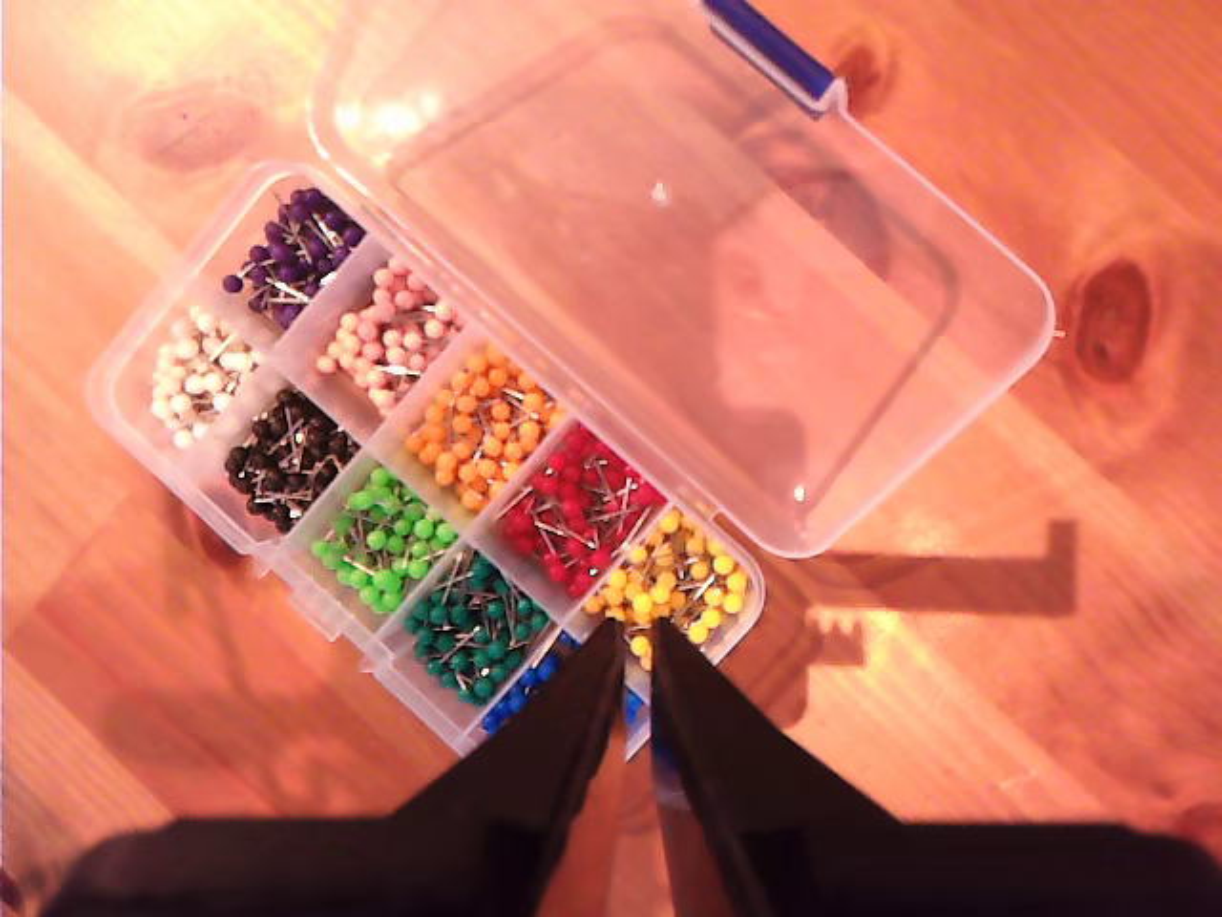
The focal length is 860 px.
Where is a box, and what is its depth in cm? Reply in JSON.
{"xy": [646, 199], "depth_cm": 17.4}
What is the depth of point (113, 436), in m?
0.17
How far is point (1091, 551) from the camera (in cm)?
16.9
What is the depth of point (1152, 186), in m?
0.16
